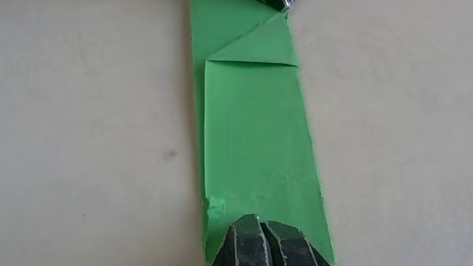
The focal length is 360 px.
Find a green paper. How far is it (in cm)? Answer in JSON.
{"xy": [258, 169], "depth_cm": 11.5}
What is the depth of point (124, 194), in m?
0.117
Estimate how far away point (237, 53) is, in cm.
13.5
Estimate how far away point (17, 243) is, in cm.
11.1
